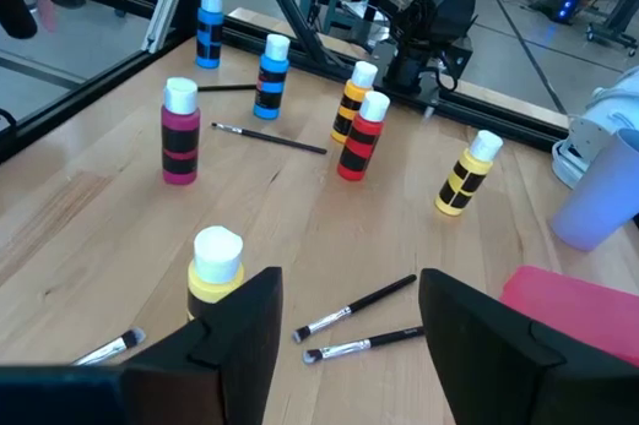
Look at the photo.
Q: Which arrow key, right or left, moves a cursor on this image from the pink black-banded bottle seen at (179, 109) toward the yellow bottle seen at (364, 71)?
A: right
Q: If the yellow bottle seen at (364, 71) switched sides relative to the gripper, would it end up on the camera's left?
A: yes
